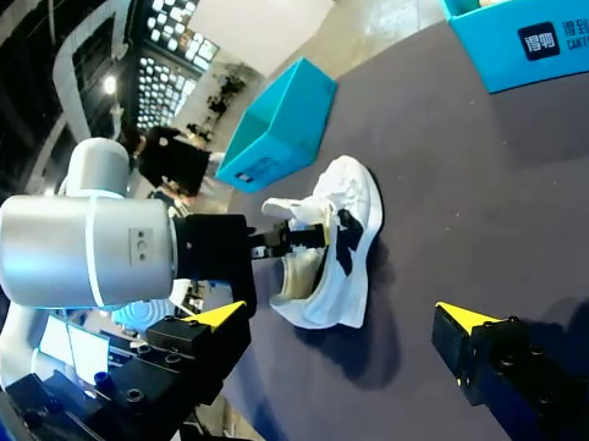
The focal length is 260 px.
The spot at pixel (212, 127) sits 6.902 metres from the camera.
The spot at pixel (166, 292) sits 0.206 metres from the camera.
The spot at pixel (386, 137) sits 0.428 metres from the camera.
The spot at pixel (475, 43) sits 0.206 metres from the camera.
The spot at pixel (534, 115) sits 0.200 metres from the camera.
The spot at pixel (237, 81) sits 6.364 metres from the camera.
